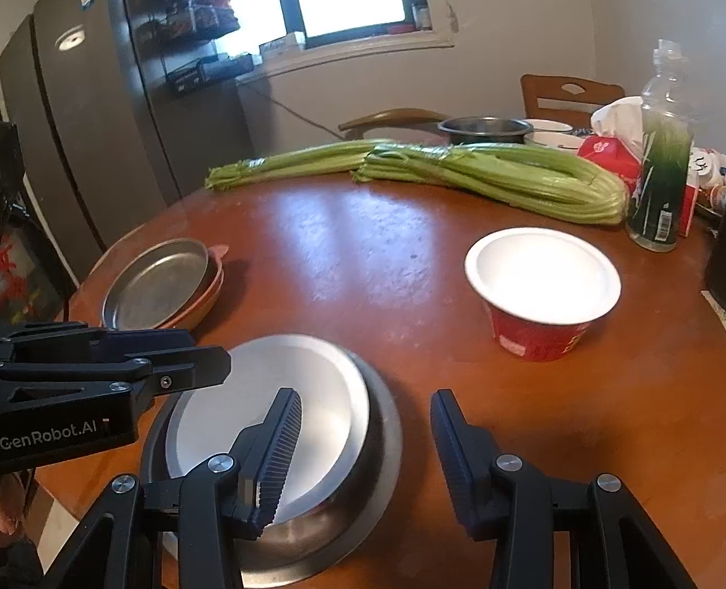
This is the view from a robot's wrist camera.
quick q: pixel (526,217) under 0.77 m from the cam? Yes
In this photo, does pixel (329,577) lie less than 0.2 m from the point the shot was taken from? Yes
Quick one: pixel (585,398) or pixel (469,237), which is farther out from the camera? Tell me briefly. Pixel (469,237), by depth.
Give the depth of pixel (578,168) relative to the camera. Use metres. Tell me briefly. Approximately 0.314 m.
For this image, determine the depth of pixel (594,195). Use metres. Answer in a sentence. The depth is 0.304 m.
